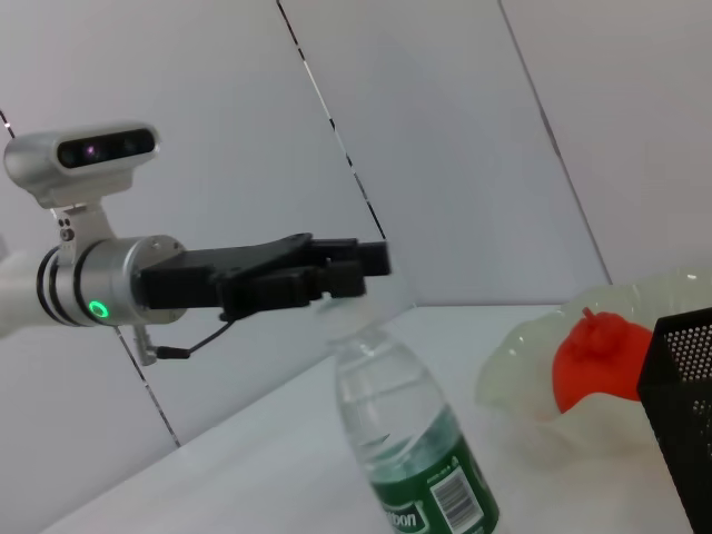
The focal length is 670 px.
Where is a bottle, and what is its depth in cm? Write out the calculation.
Pixel: (415, 446)
Opposite edges: (352, 449), (448, 404)
Span in pixels = sqrt((448 - 352)**2 + (449 - 404)**2) = 106 px
Real span ~ 5.8 cm
Distance = focal length * real span / span in pixels = 670 * 5.8 / 106 = 36.7 cm
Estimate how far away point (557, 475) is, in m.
0.451
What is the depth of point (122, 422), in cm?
87.3
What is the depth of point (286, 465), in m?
0.674
